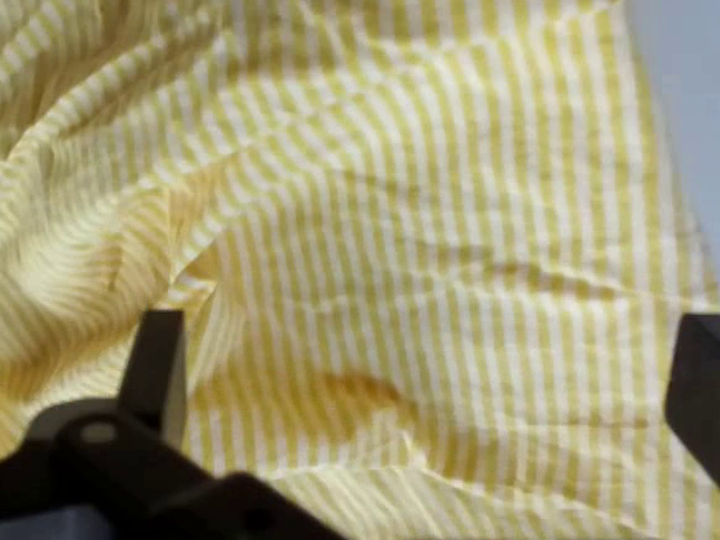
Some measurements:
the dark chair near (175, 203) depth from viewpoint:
Dark chair not found
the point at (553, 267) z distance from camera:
31 cm
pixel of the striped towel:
(432, 206)
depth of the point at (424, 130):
31 cm
